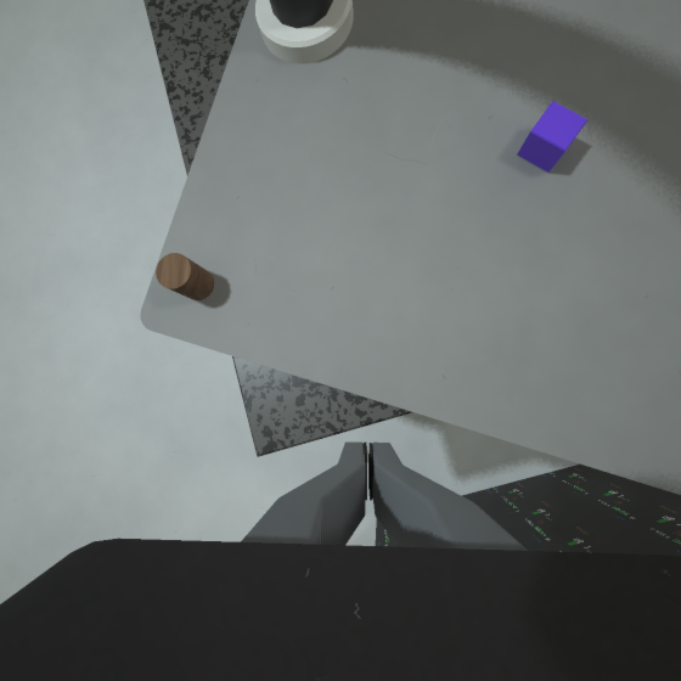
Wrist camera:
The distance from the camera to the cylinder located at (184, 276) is 291 mm.
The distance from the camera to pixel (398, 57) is 337 mm.
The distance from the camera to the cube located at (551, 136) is 282 mm.
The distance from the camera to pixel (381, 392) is 304 mm.
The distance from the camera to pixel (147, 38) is 1330 mm.
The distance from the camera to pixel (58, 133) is 1327 mm.
